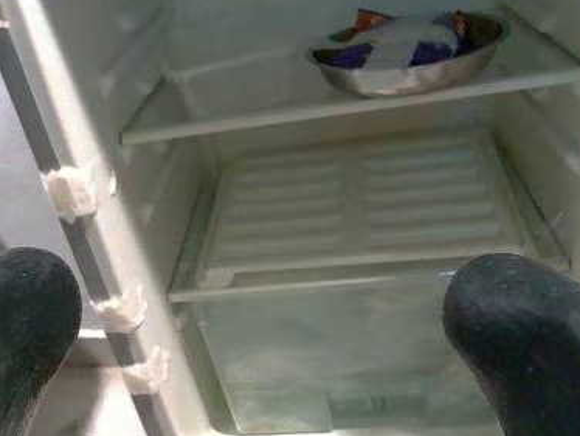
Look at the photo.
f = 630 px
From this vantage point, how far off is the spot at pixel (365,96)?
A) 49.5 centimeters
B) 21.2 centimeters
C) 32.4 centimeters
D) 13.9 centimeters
A
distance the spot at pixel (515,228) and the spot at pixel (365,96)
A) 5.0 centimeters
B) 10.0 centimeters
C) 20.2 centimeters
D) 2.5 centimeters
C
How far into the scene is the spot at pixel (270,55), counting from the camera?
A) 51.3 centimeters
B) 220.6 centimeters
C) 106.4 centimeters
A
